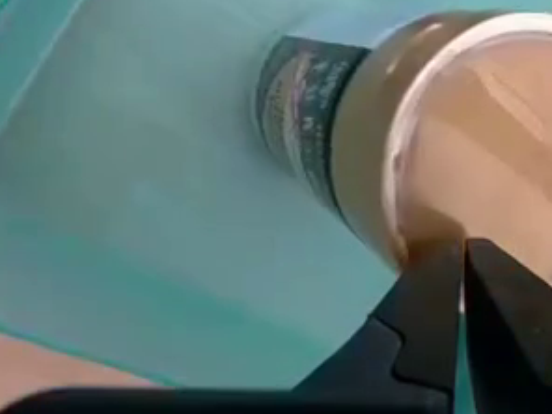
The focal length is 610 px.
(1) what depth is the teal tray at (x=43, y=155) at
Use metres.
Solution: Close to 0.191 m.
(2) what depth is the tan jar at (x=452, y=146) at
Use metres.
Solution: Close to 0.102 m.
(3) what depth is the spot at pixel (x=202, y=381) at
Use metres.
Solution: Close to 0.217 m.
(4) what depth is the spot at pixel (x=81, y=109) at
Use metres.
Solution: Close to 0.191 m.
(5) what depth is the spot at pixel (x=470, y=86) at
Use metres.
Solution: Close to 0.099 m.
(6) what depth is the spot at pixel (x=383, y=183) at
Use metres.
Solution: Close to 0.103 m.
